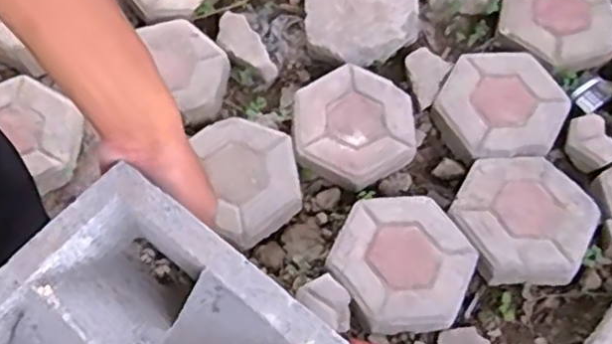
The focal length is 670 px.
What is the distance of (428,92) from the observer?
46.64 inches

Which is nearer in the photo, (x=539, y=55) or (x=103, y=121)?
(x=103, y=121)

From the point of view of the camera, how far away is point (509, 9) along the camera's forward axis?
4.095 feet

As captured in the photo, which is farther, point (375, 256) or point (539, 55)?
point (539, 55)

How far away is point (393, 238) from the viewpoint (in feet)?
3.37

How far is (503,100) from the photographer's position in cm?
114.8

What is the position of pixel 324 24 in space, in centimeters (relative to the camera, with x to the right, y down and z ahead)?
(3.1, -26.9, 122.0)

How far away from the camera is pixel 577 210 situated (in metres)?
1.07

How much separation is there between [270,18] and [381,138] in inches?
13.55

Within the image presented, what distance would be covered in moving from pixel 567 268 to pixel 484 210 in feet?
0.47

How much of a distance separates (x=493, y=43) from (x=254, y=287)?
958 mm

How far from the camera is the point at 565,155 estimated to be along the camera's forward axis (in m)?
1.14

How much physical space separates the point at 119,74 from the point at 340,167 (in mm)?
709

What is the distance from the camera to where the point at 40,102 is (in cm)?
108.3

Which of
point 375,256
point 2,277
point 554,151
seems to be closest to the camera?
point 2,277

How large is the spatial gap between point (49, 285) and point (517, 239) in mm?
785

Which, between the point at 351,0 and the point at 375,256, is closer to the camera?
the point at 375,256

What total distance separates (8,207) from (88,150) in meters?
0.39

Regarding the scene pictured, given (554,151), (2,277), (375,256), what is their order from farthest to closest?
(554,151) > (375,256) > (2,277)

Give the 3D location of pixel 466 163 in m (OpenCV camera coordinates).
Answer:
(0.267, -0.015, 1.154)

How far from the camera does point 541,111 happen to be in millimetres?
1148

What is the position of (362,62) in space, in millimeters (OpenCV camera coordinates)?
(98, -197, 1206)

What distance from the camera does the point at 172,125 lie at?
0.45 meters
